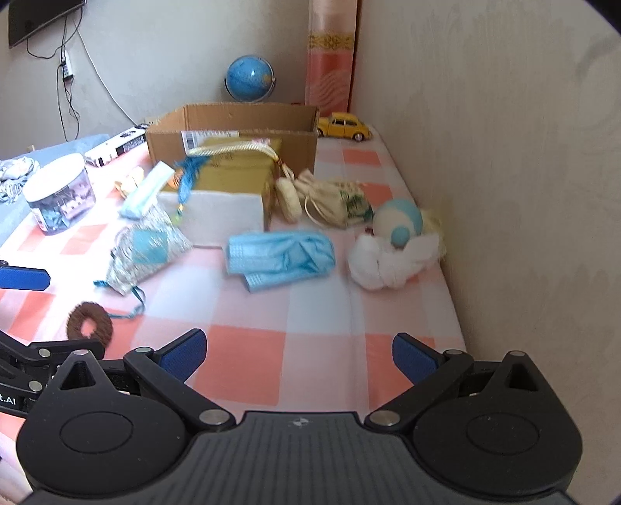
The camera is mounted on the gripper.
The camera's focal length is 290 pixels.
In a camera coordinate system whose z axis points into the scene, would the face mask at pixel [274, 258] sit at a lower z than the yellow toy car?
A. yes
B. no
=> A.
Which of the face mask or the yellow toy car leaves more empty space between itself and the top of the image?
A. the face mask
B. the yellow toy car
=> A.
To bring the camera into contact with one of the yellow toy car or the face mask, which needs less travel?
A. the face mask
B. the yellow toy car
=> A.
